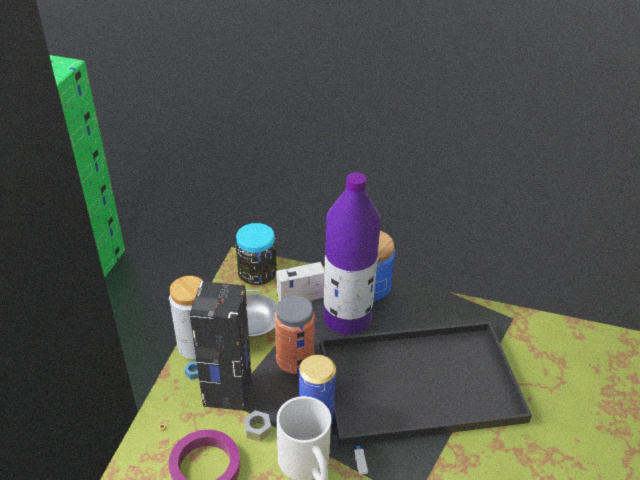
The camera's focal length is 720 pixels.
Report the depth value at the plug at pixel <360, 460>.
roughly 42.6 inches
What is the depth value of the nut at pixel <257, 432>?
roughly 43.3 inches
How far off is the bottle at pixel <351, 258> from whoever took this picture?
roughly 45.6 inches
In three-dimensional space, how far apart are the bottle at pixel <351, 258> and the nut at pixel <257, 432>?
roughly 12.1 inches
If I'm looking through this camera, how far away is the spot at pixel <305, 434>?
roughly 43.8 inches
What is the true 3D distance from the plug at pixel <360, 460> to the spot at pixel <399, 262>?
roughly 64.3 inches
